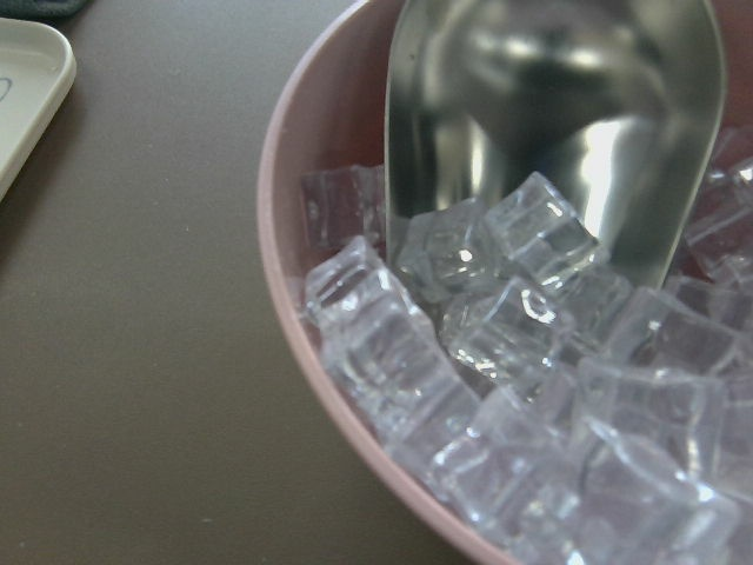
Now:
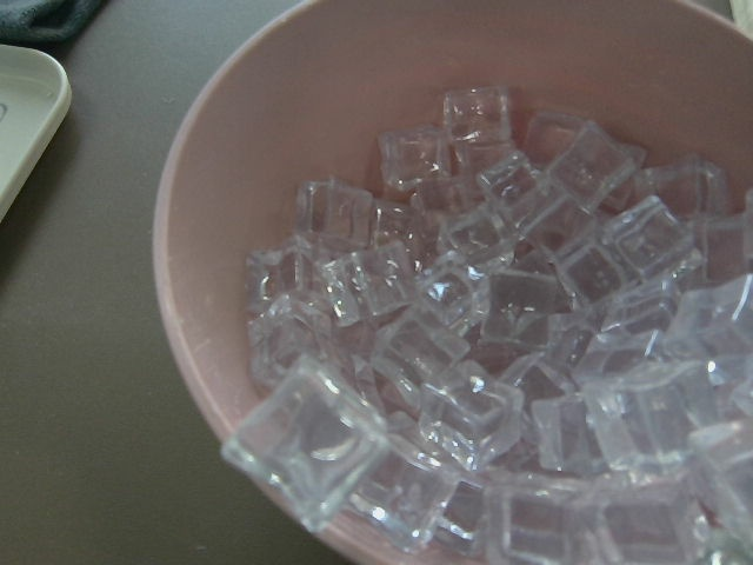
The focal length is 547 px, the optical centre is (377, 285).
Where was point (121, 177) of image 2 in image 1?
[126, 148]
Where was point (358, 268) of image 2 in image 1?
moved
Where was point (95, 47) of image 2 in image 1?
[100, 21]
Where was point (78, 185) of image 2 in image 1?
[82, 157]
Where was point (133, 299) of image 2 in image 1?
[139, 270]
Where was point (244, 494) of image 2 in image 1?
[253, 467]
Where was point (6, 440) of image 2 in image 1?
[9, 413]
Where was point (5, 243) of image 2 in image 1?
[8, 215]
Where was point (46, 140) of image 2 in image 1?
[50, 112]
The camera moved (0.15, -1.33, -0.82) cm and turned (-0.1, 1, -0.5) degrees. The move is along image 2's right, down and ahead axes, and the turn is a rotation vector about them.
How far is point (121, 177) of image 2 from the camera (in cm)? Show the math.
Match in image 1: (126, 148)
Lens distortion: small
Without the rotation = (126, 148) rotated by (0.1, -1, 0.5) degrees = (115, 144)
Shift in y = 144 - 177 = -33 px
Pixels from centre = 144 - 285 = -141 px
Depth = (focal length * move down - pixels from centre * move ahead) / shift = (547 * (-1.33) - (-141) * (-0.82)) / (-33) = (-727.51 - 115.62) / (-33) = -843.13 / (-33) = 25.5 cm
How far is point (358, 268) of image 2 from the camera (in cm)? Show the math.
Match in image 1: it moved, so can't triangulate
Estimated depth ≈ 18.9 cm
